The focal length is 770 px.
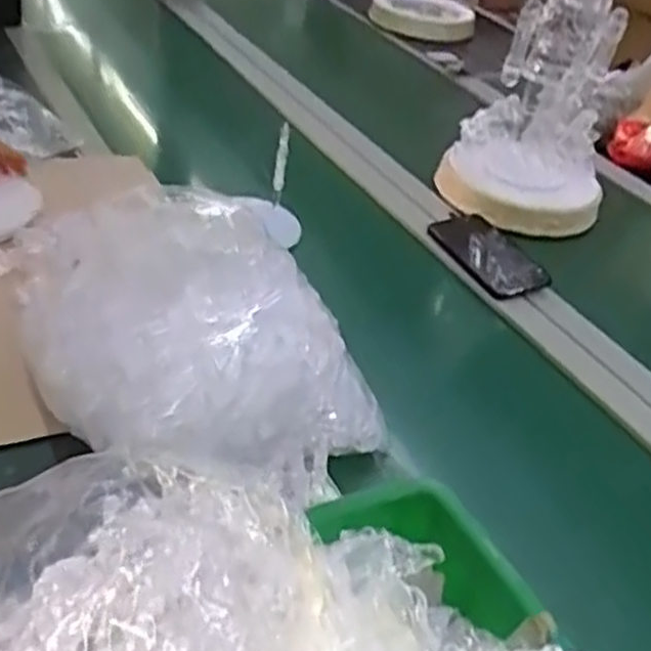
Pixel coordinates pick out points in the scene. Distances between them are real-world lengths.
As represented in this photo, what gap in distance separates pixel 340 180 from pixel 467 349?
361 mm

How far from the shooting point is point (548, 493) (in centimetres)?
137.2

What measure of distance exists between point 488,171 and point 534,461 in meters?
0.559

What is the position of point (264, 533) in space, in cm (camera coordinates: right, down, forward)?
(-3.1, 10.8, 39.1)

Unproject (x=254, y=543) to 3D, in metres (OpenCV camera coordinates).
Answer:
(-0.036, 0.111, 0.384)

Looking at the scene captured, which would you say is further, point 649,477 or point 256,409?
point 649,477

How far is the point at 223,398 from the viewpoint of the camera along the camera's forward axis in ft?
1.728

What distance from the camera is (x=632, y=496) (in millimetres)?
1343

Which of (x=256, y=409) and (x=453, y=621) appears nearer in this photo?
(x=453, y=621)

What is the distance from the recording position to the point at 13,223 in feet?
2.713

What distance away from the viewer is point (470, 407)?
1327mm

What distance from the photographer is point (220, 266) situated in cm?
64.0

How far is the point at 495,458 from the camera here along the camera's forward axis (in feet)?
4.479

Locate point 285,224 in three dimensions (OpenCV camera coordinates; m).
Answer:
(-0.048, -0.116, 0.914)

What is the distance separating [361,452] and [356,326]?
1.994 ft

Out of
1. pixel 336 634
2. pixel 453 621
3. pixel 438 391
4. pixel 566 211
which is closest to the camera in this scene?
pixel 336 634

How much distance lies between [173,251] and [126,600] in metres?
0.389

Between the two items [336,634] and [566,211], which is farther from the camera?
[566,211]

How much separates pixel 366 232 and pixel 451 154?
0.178 metres

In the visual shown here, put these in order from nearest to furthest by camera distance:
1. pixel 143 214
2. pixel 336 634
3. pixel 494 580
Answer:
pixel 336 634 → pixel 494 580 → pixel 143 214

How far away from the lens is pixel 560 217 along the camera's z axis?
1.015 meters

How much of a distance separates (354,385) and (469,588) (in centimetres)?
19.0

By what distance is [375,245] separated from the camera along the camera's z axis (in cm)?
117.1
